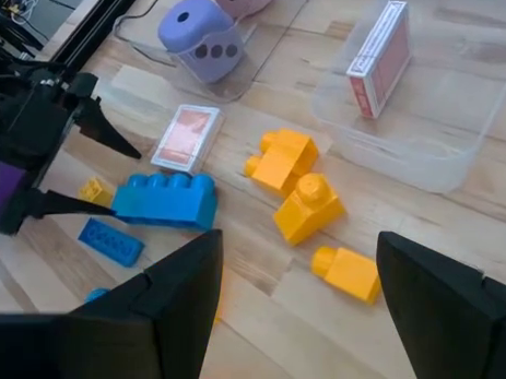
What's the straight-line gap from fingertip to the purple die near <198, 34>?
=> I'd put it at 38.3 cm.
